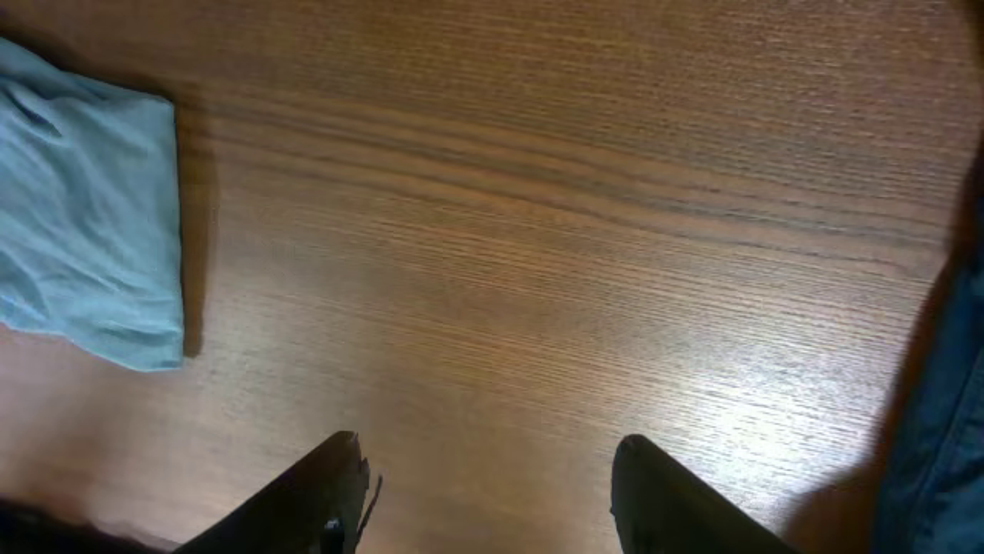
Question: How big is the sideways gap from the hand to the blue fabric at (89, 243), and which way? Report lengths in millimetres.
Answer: Left by 198 millimetres

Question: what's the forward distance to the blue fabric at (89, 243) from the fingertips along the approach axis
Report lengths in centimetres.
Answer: 15.6 centimetres

